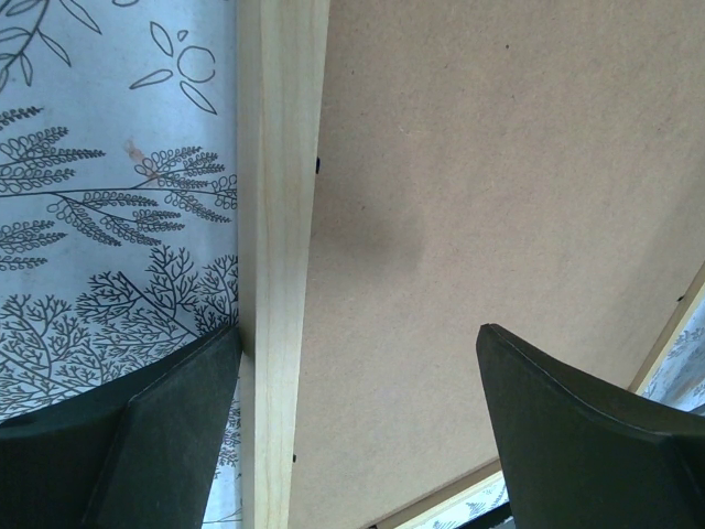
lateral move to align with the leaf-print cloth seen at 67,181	left: 6.4 cm
